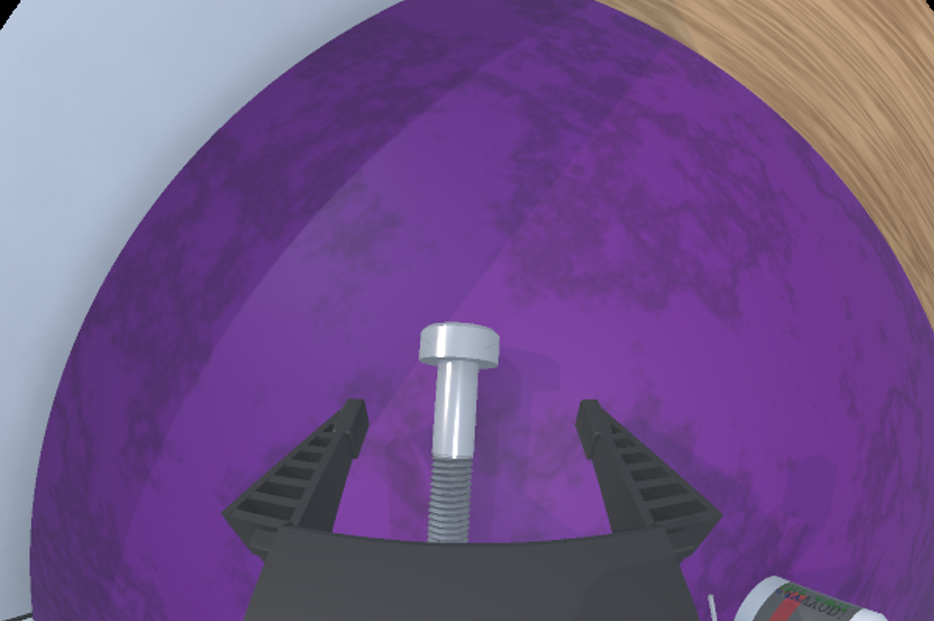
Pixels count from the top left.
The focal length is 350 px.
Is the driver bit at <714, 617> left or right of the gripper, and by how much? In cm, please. 13.6 cm to the right to line up with the driver bit at <714, 617>.
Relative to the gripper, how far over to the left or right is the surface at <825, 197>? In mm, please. 335 mm to the right, approximately.
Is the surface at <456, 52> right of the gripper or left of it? Easy: left.
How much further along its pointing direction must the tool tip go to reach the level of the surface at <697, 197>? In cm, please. 9.8 cm along the approach axis.
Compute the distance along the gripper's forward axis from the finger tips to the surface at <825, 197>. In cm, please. About 13.3 cm along the axis.
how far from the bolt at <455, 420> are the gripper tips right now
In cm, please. Looks like 0.7 cm.
